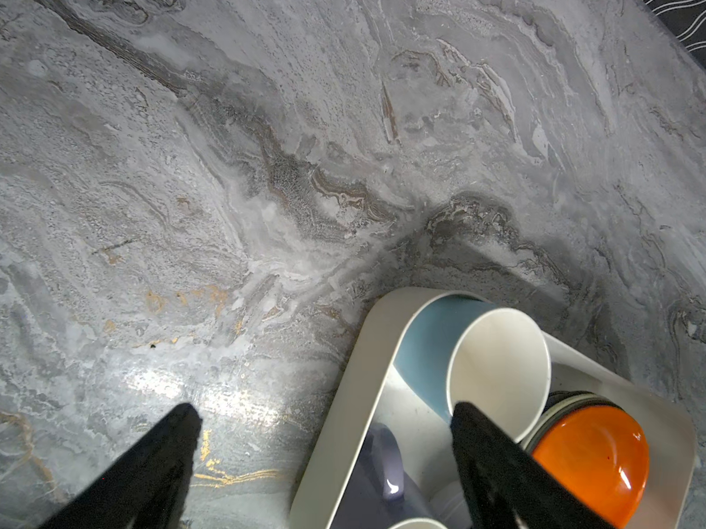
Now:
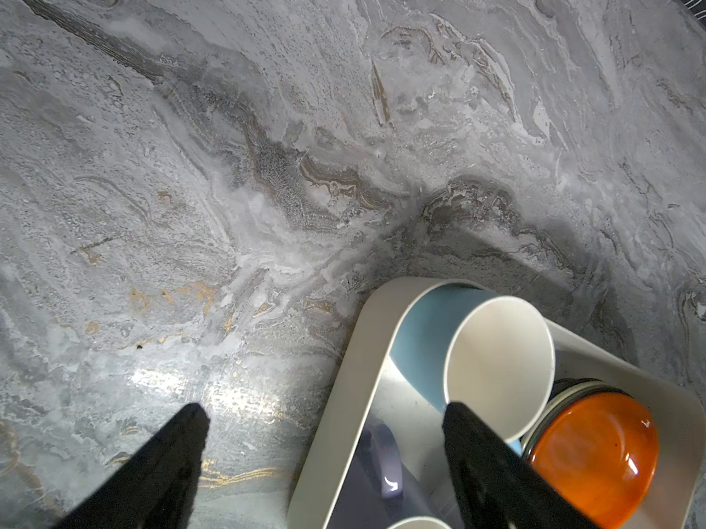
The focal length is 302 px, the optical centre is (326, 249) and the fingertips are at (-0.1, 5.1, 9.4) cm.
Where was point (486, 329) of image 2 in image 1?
[486, 340]
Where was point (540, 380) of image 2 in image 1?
[536, 390]
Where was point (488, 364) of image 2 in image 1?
[487, 373]
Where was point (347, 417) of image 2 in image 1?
[351, 420]
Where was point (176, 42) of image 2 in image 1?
[200, 58]
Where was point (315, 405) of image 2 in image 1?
[319, 409]
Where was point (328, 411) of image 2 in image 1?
[332, 415]
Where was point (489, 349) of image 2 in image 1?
[489, 359]
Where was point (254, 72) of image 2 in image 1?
[271, 88]
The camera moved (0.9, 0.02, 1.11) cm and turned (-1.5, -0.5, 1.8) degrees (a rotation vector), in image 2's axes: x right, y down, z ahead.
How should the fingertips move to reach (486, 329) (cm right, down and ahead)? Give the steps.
In image 1: (486, 340)
Lens distortion: small
With the camera's turn undone = (486, 340) rotated by (1.5, 0.5, -1.8) degrees = (491, 327)
Shift in x = 491 - 486 = 5 px, too small to triangulate
Estimated depth ≈ 22.4 cm
Right of the camera ≈ 12.0 cm
Down from the camera ≈ 5.6 cm
From the fingertips = (right, down, depth) - fingertips = (12.0, 5.6, 22.4) - (-0.1, 5.1, 9.4) = (12.1, 0.5, 13.0) cm
Between the fingers? no
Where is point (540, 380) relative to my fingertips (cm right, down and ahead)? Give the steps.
In image 1: (536, 390)
Lens distortion: small
With the camera's turn undone = (536, 390) rotated by (1.5, 0.5, -1.8) degrees = (542, 375)
Shift in y = 375 - 380 = -5 px, too small to triangulate
Estimated depth ≈ 19.0 cm
Right of the camera ≈ 13.5 cm
Down from the camera ≈ 7.7 cm
From the fingertips = (right, down, depth) - fingertips = (13.5, 7.7, 19.0) - (-0.1, 5.1, 9.4) = (13.6, 2.6, 9.6) cm
Between the fingers? no
